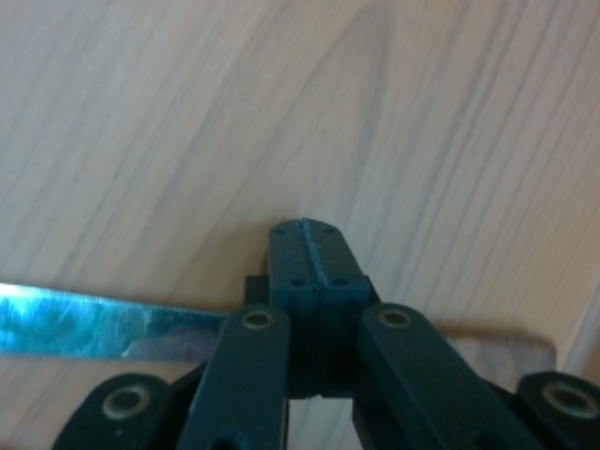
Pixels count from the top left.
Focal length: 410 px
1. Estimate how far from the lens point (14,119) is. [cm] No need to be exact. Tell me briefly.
Measured from the camera, point (14,119) is 10 cm away.
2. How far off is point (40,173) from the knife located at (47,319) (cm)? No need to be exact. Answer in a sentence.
Point (40,173) lies at a distance from the knife located at (47,319) of about 4 cm.
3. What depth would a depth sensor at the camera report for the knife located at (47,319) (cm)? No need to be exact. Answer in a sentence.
The distance between the lens and the knife located at (47,319) is 11 cm.
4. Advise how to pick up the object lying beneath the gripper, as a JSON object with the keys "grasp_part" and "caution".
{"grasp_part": "the brown handle end on the right", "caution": "keep away from the metal blade, as its edge may be sharp"}
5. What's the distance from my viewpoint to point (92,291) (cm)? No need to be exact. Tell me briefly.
The picture puts point (92,291) at a depth of 11 cm.
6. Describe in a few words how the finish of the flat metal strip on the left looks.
Shiny, with blue-green reflections
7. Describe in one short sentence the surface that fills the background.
It is a light brown surface with a wood-grain look.
